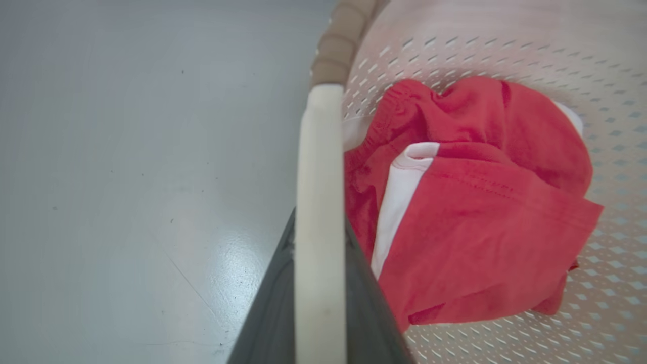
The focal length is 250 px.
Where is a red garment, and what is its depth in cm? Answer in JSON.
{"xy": [499, 220], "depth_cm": 13.3}
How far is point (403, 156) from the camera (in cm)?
14.5
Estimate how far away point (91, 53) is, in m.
0.201
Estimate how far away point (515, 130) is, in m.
0.154
